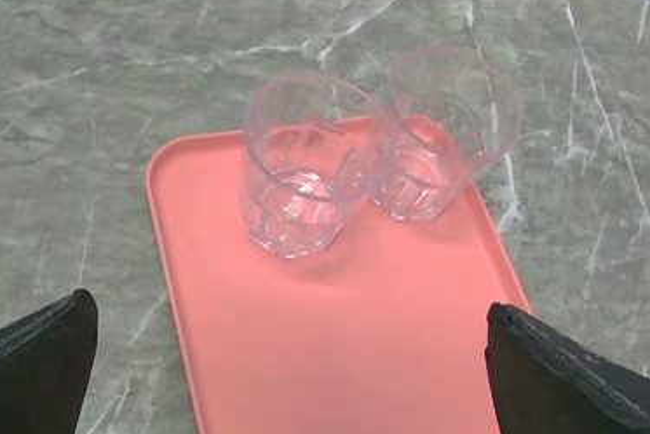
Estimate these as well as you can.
The forward offset of the pink tray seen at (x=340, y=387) from the gripper's fingertips along the tool axis is 10.4 centimeters.
The horizontal offset in the image from the tool tip to the pink tray is 1.9 centimeters right.
